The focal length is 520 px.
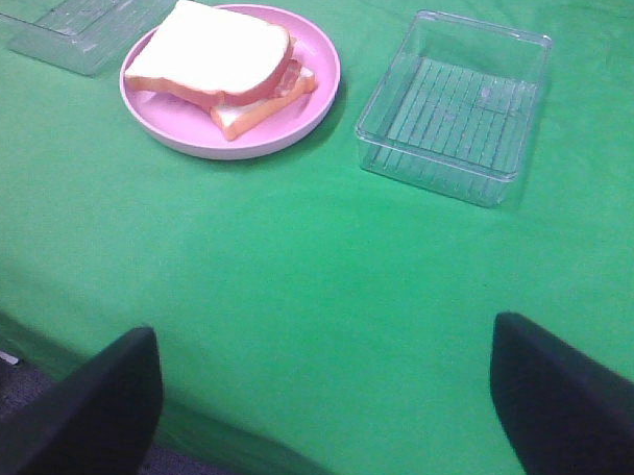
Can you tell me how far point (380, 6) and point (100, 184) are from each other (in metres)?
0.368

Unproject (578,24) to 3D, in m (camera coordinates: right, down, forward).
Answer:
(0.289, -0.236, 0.575)

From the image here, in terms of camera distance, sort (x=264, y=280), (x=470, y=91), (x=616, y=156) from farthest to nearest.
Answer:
(x=470, y=91)
(x=616, y=156)
(x=264, y=280)

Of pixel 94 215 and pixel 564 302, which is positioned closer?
pixel 564 302

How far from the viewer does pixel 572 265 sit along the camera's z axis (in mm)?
402

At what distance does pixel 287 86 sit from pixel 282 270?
0.607 ft

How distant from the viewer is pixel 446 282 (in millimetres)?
392

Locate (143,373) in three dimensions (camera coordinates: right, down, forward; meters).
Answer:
(-0.036, 0.028, 0.109)

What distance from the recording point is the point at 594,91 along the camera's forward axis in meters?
0.514

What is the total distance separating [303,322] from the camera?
37.2cm

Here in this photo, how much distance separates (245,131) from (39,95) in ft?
0.676

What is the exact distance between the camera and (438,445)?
32.8cm

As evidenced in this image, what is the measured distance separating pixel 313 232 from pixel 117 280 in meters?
0.152

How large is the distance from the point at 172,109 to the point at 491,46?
0.321 m

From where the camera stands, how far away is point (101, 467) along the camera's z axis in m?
0.092

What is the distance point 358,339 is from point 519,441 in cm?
25.8

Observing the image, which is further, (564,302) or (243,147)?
(243,147)

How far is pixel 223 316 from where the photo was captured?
375 mm

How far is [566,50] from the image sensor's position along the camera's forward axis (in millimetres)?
549

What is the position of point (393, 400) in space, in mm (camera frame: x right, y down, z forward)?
(50, 106, 343)

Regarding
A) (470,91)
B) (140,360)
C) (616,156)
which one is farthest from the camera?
(470,91)

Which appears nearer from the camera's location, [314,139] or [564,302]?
[564,302]

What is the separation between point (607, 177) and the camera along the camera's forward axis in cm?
45.1
